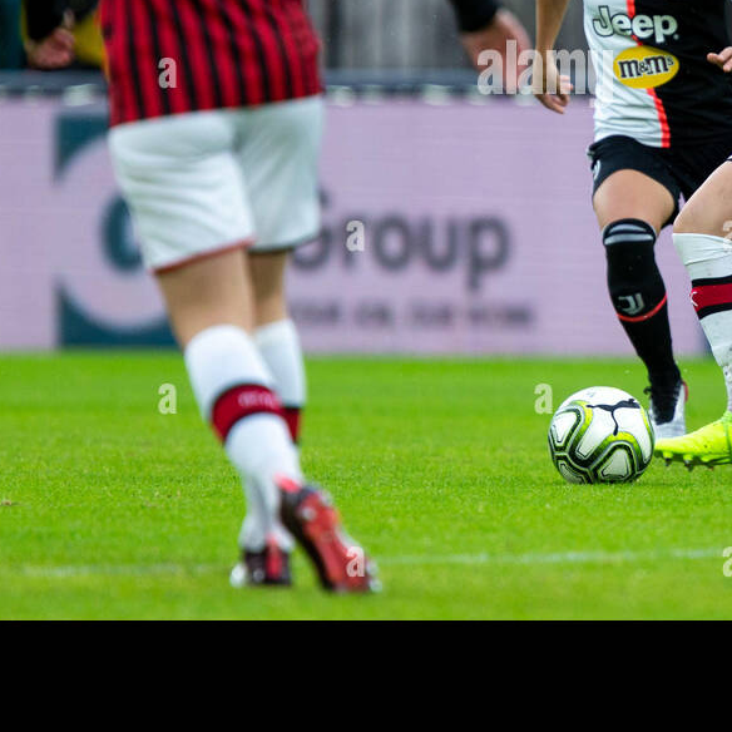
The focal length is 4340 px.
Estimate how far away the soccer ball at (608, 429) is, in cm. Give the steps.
Endpoints: (547, 434), (654, 434)
Actual span ≈ 31.7 cm
Span in the image = 654 − 547 = 107 px
Depth = focal length × actual span ÷ span in the image = 4340 × 31.7 ÷ 107 = 1285.8 cm
